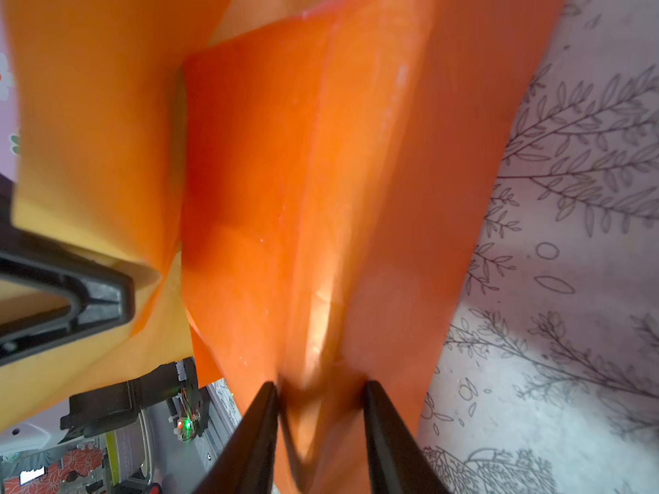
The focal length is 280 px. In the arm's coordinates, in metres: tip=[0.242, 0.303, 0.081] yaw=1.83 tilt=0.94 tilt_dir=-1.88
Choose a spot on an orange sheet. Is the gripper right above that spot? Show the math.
Orange sheet: pixel (351, 110)
Where the gripper would land: (318, 399)
Gap right in the picture ≈ 0.029 m
Gap up in the picture ≈ 0.078 m
Picture right, in the arm's axes = (cos(yaw), sin(yaw)) = (cos(1.83), sin(1.83)) = (-0.256, 0.967)
Picture up, in the arm's axes = (-sin(yaw), cos(yaw)) = (-0.967, -0.256)
Move = gap right × picture right + gap up × picture up = 0.029 × (-0.256, 0.967) + 0.078 × (-0.967, -0.256) = (-0.083, 0.008) m
Target = tip + move = (0.242, 0.303) + (-0.083, 0.008) = (0.159, 0.311) m
Distance to move = √((-0.083)² + 0.008²) = 0.083 m
Lined up (within 0.02 m)? 0.083 ≥ 0.02, so no
